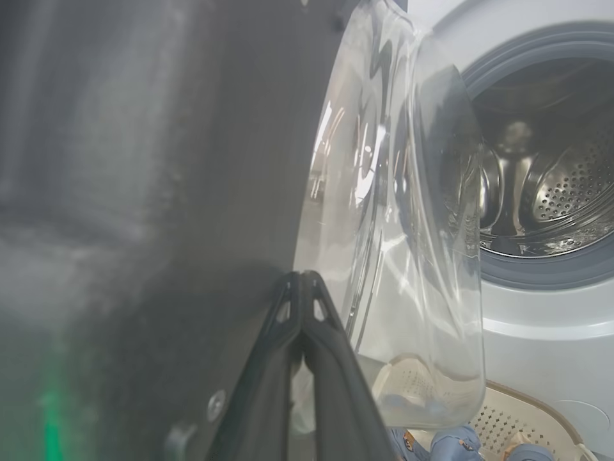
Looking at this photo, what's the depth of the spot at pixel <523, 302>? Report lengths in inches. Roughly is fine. 18 inches
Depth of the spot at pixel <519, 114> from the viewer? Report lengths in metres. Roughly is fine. 0.38 metres
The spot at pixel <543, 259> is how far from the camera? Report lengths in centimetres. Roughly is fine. 44 centimetres
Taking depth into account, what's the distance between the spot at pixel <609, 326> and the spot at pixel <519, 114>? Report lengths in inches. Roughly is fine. 12 inches
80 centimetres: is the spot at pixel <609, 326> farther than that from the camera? no
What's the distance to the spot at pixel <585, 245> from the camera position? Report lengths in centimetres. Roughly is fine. 41 centimetres
